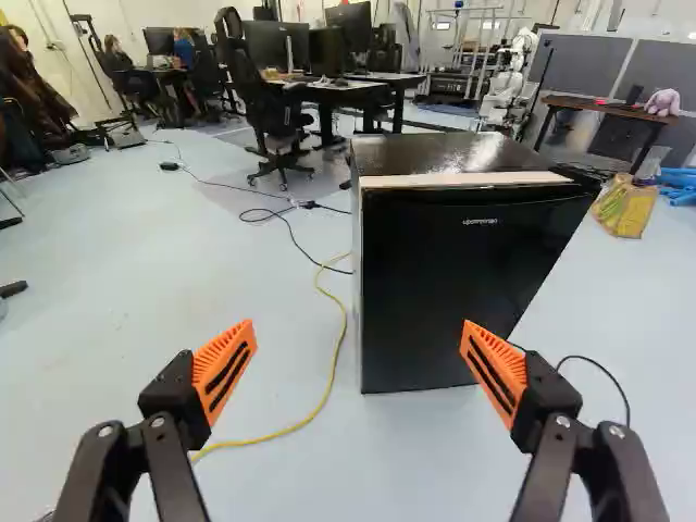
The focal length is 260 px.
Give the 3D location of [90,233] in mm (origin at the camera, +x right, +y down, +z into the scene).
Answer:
(-1969, -278, 1868)

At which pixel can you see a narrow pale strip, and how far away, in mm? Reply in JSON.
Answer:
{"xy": [468, 178], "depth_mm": 525}

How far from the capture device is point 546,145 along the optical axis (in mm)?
3125

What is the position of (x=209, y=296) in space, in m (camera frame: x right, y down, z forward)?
(-0.794, 0.134, 1.376)

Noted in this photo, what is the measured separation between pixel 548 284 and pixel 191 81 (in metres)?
5.308

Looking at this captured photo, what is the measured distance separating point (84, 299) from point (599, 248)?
3.136 m

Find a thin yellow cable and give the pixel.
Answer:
(336, 347)

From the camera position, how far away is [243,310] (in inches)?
51.12

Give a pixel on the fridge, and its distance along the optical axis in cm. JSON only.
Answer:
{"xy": [457, 272], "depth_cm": 60.8}

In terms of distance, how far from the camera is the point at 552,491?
0.267 feet

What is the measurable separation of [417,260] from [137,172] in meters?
3.529

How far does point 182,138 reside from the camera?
3.848m

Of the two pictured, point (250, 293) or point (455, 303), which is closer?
point (455, 303)

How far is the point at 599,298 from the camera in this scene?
1382mm

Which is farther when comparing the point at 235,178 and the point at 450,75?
the point at 450,75

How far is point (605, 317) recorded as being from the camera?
1.286 meters

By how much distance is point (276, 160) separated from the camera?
8.483 ft

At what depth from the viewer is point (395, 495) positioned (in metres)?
0.751

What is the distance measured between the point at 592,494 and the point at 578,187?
1.918ft
